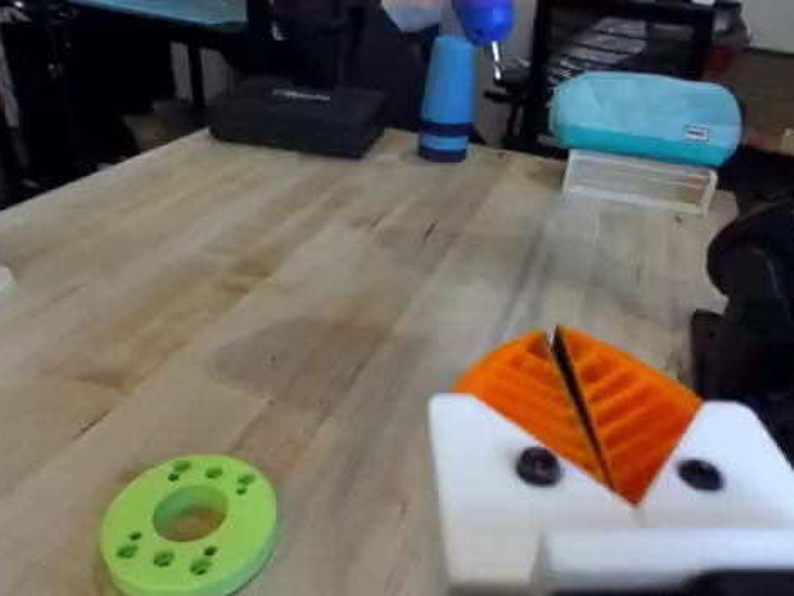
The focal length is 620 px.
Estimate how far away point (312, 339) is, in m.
0.503
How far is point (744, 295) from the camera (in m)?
0.413
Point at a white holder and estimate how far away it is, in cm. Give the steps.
Position in the image: (645, 183)
Edges: (566, 171), (714, 193)
Size in pixels = √((714 - 566)² + (193 - 171)²) = 150 px
Real size ≈ 18.6 cm
Depth = focal length · real size / size in pixels = 620 · 18.6 / 150 = 76.9 cm
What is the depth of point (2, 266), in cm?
52.7
